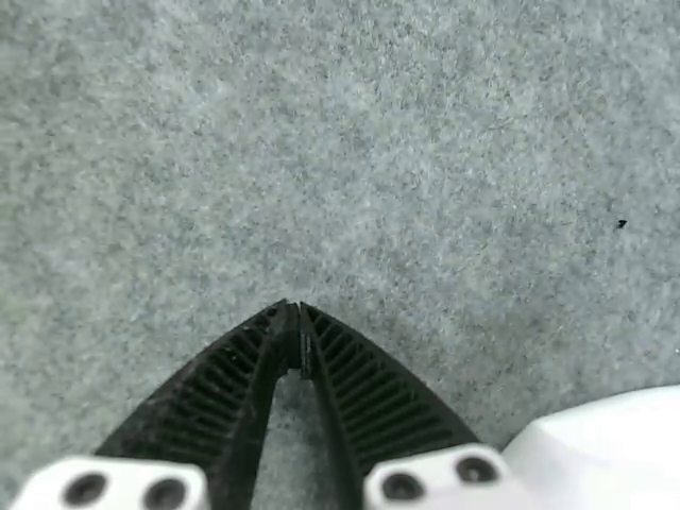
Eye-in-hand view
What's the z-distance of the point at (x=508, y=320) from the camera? approx. 148mm
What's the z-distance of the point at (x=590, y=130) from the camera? approx. 157mm
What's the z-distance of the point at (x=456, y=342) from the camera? approx. 144mm
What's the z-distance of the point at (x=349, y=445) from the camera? approx. 86mm
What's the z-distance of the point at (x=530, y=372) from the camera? approx. 149mm
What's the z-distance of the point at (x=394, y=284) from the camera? approx. 141mm
